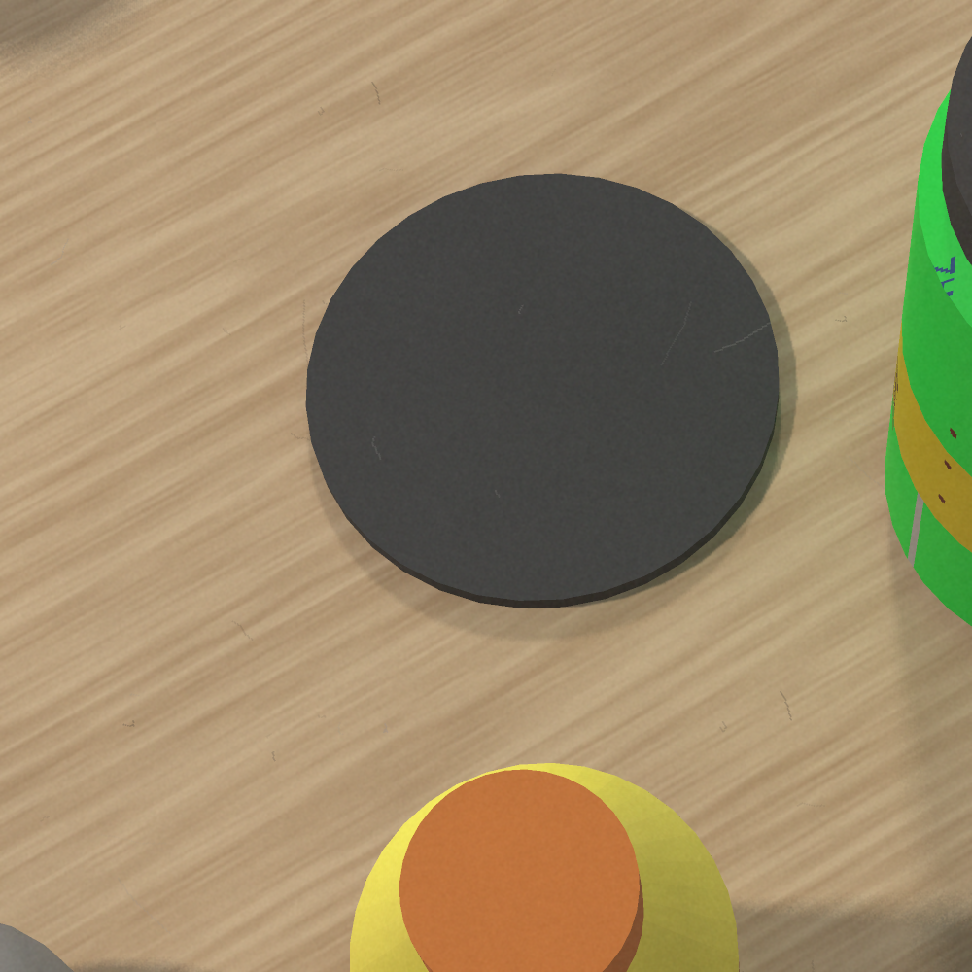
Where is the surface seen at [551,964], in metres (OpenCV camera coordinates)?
(0.008, 0.059, 0.295)

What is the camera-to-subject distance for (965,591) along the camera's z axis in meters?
0.41

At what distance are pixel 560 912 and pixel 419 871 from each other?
0.061 ft

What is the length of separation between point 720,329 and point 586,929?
182 mm

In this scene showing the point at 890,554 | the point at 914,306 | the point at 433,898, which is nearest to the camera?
the point at 433,898

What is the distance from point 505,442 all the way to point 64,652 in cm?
9.1

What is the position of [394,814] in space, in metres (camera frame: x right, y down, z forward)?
(-0.016, 0.058, 0.427)

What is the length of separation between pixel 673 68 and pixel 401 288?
2.87 inches

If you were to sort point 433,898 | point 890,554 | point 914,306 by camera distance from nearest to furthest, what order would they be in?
point 433,898 → point 914,306 → point 890,554

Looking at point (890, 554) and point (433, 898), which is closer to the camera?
point (433, 898)

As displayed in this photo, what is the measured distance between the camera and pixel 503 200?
1.543 feet

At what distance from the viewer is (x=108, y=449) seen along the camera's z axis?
18.18 inches

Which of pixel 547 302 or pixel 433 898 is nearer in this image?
pixel 433 898

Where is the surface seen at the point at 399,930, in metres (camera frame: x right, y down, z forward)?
(-0.012, 0.059, 0.320)

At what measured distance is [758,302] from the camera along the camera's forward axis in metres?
0.46

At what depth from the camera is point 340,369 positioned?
0.46 meters

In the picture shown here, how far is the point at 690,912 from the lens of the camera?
1.056 ft

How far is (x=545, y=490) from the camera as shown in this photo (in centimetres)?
44.4

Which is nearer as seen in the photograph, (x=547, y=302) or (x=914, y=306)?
(x=914, y=306)

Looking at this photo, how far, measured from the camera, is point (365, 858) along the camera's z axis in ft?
1.39

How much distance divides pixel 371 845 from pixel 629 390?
0.320 feet

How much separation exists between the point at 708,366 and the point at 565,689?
6.8cm

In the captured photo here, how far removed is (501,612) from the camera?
1.444 feet
